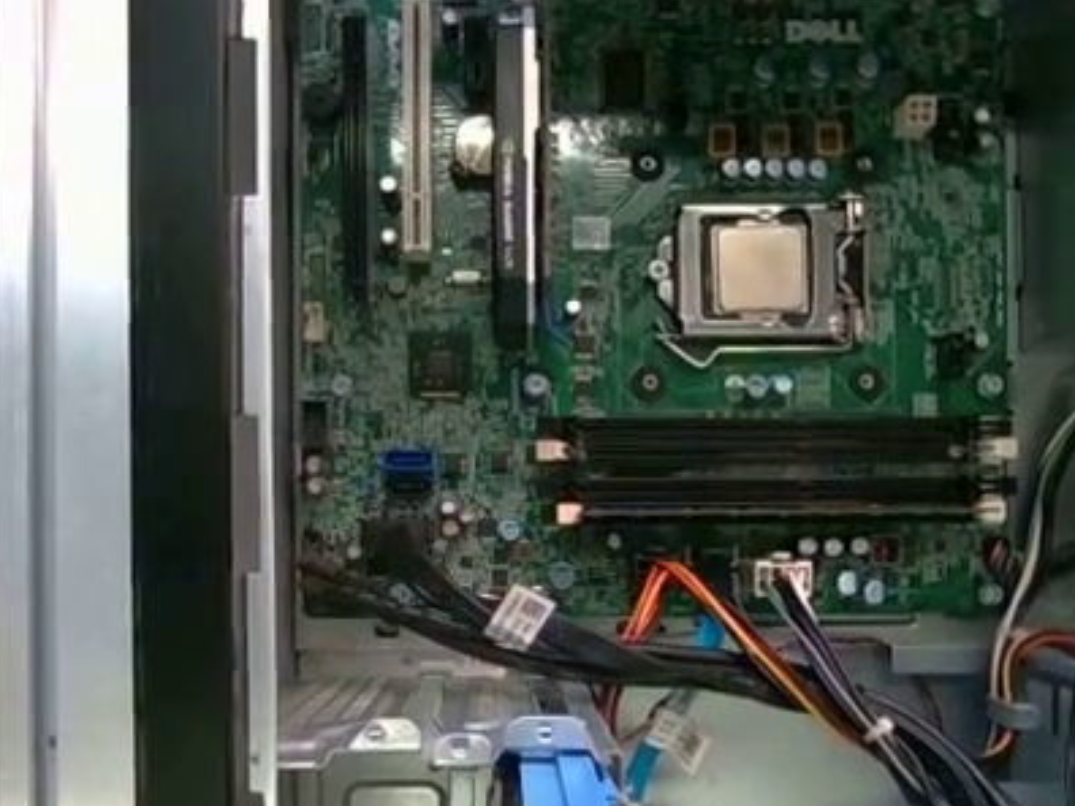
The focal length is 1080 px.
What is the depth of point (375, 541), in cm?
32.8
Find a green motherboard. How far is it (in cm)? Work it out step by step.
Pixel: (758, 199)
Edges: (299, 261), (1005, 261)
Span in pixels = 1005 − 299 = 706 px
True span ≈ 24.3 cm
Depth = focal length × true span / span in pixels = 1080 × 24.3 / 706 = 37.2 cm
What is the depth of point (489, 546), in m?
0.366
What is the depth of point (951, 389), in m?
0.369
